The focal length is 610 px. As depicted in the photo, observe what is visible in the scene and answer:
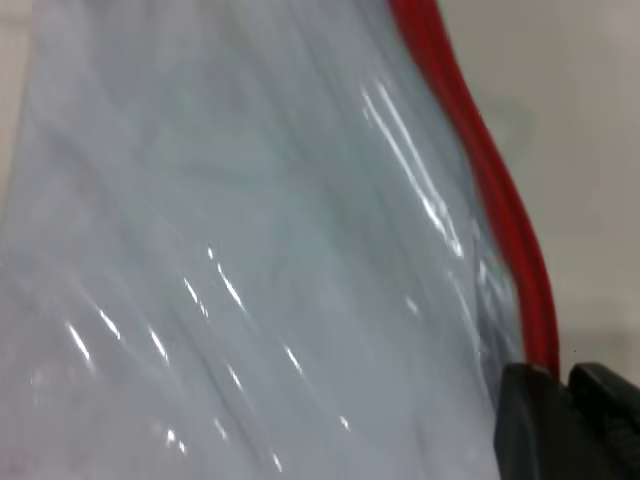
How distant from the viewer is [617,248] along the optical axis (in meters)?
0.203

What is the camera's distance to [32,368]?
0.240 m

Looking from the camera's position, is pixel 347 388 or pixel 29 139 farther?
pixel 29 139

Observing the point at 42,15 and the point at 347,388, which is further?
the point at 42,15

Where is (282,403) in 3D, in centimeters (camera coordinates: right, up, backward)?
(-1.1, -5.6, -21.6)

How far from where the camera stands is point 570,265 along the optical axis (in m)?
0.205

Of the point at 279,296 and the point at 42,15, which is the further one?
the point at 42,15

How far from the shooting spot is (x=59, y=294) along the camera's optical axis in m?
0.244

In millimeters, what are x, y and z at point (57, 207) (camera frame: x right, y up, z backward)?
(-105, 15, -252)

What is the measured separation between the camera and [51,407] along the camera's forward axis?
23.5 cm

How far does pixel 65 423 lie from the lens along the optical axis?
0.233 meters

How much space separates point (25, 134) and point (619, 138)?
23.5cm

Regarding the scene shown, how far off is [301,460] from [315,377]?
2.8 cm

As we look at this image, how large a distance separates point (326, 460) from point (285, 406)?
2.3 cm

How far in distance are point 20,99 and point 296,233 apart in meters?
0.142

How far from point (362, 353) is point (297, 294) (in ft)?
0.104

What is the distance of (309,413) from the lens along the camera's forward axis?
21.3 cm

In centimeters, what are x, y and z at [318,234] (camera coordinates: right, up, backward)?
(0.1, 0.4, -22.5)

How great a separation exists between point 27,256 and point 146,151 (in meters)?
0.065

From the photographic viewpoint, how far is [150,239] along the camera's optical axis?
0.239m

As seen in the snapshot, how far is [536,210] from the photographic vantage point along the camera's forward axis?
0.210 metres
